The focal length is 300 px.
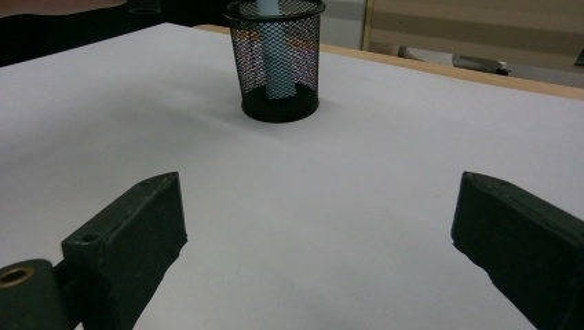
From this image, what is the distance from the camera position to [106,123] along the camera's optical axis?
0.30 metres

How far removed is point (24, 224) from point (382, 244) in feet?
0.78

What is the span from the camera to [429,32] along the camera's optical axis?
51.04 inches

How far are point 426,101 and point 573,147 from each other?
0.13m

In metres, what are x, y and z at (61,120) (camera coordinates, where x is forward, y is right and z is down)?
(0.312, -0.242, -0.047)

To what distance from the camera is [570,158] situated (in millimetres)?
238

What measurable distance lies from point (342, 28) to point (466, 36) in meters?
0.55

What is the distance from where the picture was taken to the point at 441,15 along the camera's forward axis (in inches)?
48.53

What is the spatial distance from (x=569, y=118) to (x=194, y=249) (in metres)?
0.35

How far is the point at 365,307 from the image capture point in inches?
5.97

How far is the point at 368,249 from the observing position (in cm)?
17.9

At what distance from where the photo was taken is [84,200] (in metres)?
0.22

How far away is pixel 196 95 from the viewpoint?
1.149 feet

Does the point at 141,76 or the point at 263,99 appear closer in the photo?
the point at 263,99

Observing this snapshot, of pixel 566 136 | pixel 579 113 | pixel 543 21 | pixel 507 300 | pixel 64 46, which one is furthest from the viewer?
pixel 543 21

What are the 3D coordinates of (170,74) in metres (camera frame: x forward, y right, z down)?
(0.402, -0.163, -0.121)

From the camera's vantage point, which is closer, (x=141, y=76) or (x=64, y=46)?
(x=141, y=76)

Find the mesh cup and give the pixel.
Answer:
[276,62]
